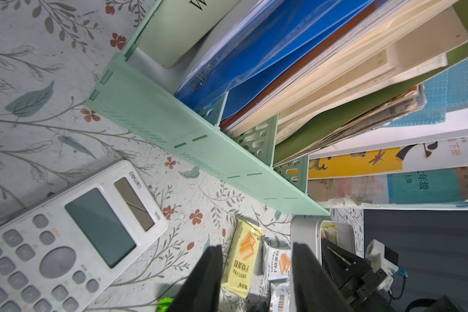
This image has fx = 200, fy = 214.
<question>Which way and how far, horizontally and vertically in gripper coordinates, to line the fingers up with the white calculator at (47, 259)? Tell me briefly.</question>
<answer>Go 0.142 meters left and 0.042 meters down.</answer>
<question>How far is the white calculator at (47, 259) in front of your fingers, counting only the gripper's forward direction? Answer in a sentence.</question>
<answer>Along the gripper's pointing direction, the white calculator at (47, 259) lies ahead of the fingertips by 0.025 meters.</answer>
